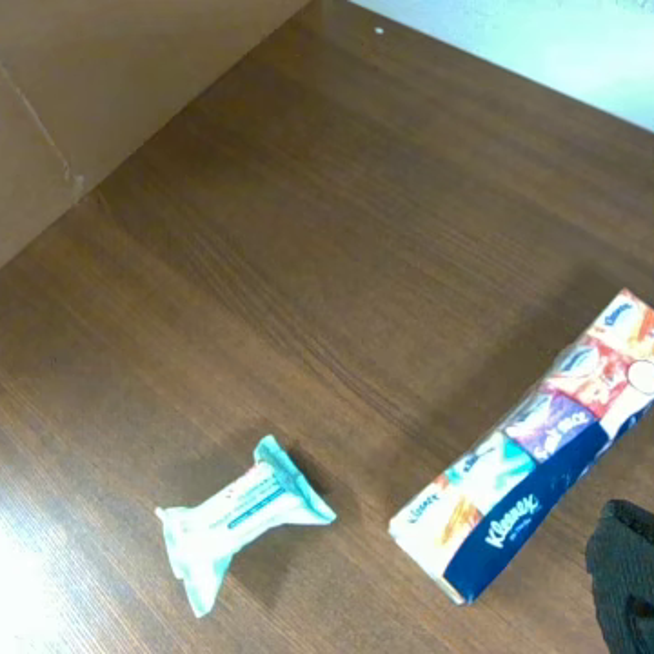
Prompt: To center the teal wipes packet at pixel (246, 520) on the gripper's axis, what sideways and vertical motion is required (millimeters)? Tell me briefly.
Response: Shift 43 mm left and 244 mm down.

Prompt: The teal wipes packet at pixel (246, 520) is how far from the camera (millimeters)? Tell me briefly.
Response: It's 431 mm away.

